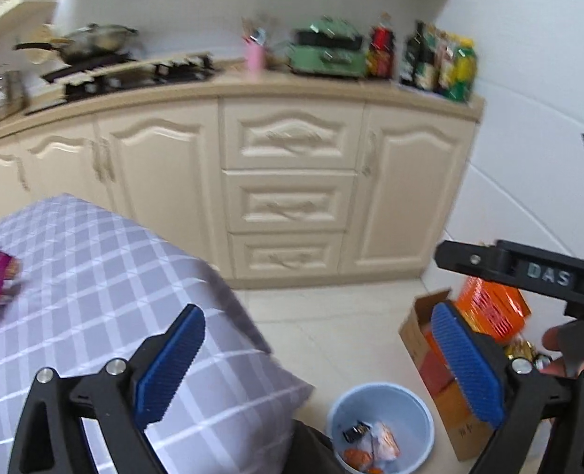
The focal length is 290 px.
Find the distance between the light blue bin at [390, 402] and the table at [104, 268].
67.8 cm

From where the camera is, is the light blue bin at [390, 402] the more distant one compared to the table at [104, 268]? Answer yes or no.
Yes

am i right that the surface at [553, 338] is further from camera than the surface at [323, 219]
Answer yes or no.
No

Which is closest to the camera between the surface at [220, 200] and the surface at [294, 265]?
The surface at [220, 200]

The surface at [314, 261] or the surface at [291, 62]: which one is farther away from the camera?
The surface at [314, 261]

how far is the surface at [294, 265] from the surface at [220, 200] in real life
37.7 cm

